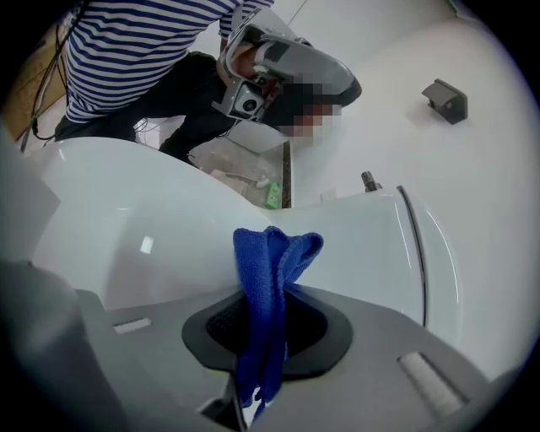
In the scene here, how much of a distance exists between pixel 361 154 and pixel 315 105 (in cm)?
61.3

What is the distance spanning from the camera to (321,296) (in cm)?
7.1

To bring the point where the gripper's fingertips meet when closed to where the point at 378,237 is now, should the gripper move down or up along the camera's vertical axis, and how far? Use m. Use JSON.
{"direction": "up", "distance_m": 0.025}

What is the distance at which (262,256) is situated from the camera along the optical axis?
8.8 centimetres

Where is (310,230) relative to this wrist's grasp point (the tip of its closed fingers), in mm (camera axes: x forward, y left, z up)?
(97, -74, 29)

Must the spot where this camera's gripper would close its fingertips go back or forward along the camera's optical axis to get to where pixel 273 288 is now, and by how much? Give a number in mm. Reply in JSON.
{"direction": "back", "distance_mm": 20}

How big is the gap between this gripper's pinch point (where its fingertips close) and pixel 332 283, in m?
0.12

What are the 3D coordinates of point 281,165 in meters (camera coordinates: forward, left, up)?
(1.036, -0.094, 0.430)

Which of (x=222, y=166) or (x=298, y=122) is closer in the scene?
(x=298, y=122)

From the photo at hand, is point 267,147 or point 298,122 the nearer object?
point 298,122

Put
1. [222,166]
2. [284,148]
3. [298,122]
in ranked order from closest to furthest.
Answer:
[298,122], [222,166], [284,148]

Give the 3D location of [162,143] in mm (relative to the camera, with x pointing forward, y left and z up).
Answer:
(405, 463, 312)

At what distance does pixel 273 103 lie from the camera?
0.12m

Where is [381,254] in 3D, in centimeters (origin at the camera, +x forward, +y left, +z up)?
(13.1, -14.5, -5.0)

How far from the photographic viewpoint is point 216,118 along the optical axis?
310mm

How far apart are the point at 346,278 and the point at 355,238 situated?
0.191 feet

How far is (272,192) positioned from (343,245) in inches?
27.94

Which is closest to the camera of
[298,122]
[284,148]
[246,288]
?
[246,288]

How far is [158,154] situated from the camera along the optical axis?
103 mm

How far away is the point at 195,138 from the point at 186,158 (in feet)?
0.46

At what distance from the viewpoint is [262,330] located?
0.242 feet

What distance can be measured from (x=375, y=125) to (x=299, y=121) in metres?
0.74

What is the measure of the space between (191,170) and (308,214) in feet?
0.61

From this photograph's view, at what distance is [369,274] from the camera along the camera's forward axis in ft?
0.44

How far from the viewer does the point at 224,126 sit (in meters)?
0.34

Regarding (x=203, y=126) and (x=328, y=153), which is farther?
(x=328, y=153)

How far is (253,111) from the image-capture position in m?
0.13
